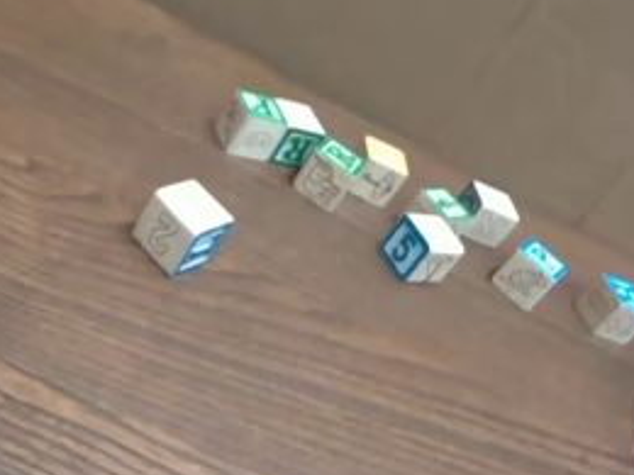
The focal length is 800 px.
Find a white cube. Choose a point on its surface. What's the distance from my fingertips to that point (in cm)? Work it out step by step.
Where the fingertips would meet: pixel (214, 408), depth ≈ 9.5 cm
White cube: pixel (184, 222), depth ≈ 36.1 cm
Ahead = object depth − fingertip depth = 36.1 − 9.5 = 26.6 cm
Right of the fingertips ≈ -1.7 cm
Down from the fingertips ≈ 0.9 cm
Straight-line distance = √(ahead² + right² + down²) = √(26.6² + (-1.7)² + 0.9²) = 26.7 cm
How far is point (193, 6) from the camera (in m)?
0.63
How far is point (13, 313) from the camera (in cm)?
31.0
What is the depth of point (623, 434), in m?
0.44
